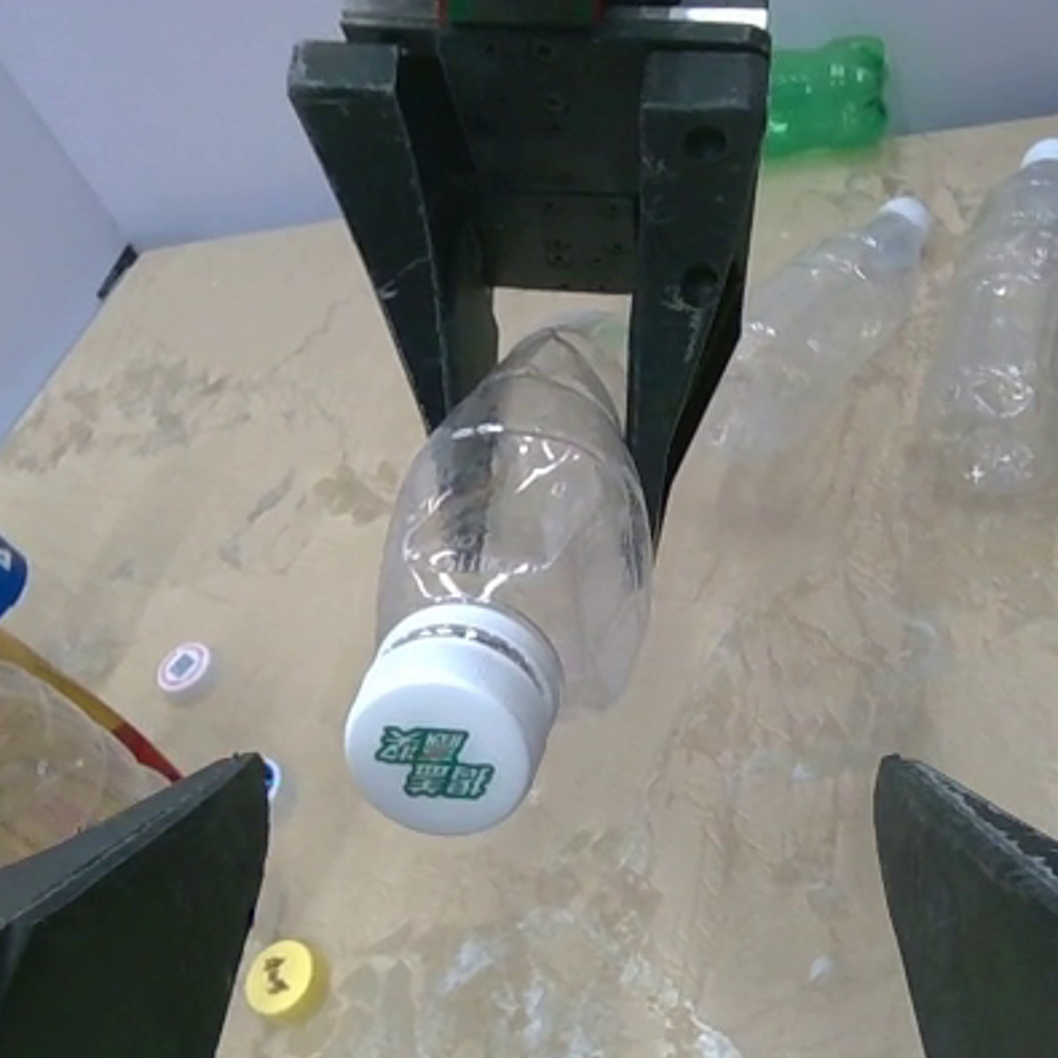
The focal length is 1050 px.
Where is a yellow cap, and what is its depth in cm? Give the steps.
Position in the image: (290, 976)
Opposite edges: (287, 941), (287, 1016)
Span in the image = 1016 - 941 = 75 px
Physical span ≈ 2.8 cm
Depth = focal length * physical span / span in the image = 1050 * 2.8 / 75 = 39.2 cm
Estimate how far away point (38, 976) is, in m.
0.090
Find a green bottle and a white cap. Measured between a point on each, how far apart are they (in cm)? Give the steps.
Green bottle: pixel (826, 92), depth ≈ 62.2 cm
White cap: pixel (451, 721), depth ≈ 15.4 cm
Gap in the image plane ≈ 36.1 cm
Depth gap = 62.2 - 15.4 = 46.8 cm
Distance = sqrt(gap in the image plane^2 + depth gap^2) = sqrt(36.1^2 + 46.8^2) = 59.1 cm
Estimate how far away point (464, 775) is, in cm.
15.8
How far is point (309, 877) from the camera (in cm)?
43.6
